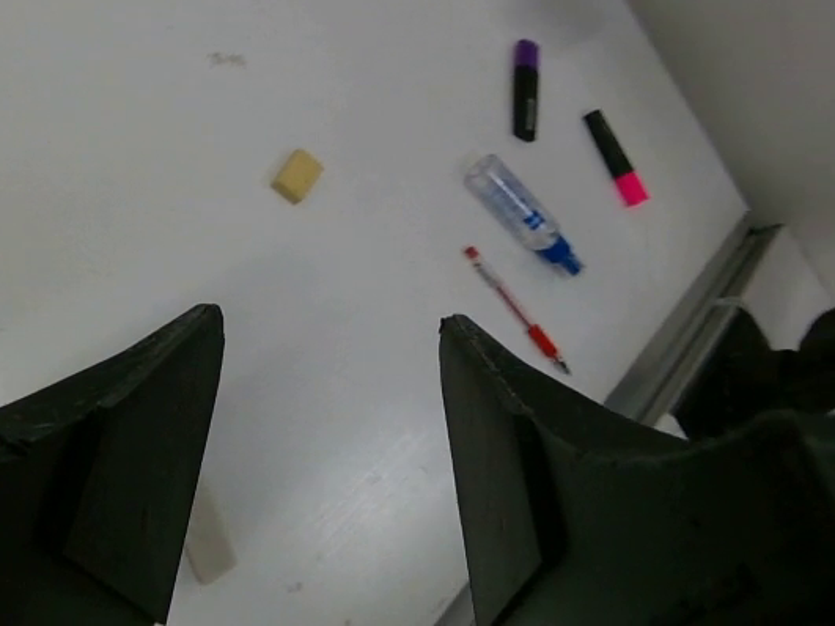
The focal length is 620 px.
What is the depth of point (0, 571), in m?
0.062
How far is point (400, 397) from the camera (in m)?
0.421
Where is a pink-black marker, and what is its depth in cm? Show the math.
Pixel: (632, 194)
Opposite edges: (593, 112), (638, 204)
Size in pixels = √((638 − 593)² + (204 − 112)²) = 102 px
True size ≈ 10.3 cm
Distance = focal length × true size / size in pixels = 620 × 10.3 / 102 = 62.6 cm
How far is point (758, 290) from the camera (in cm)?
70.1
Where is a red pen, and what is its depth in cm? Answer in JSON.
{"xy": [535, 334], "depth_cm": 49.8}
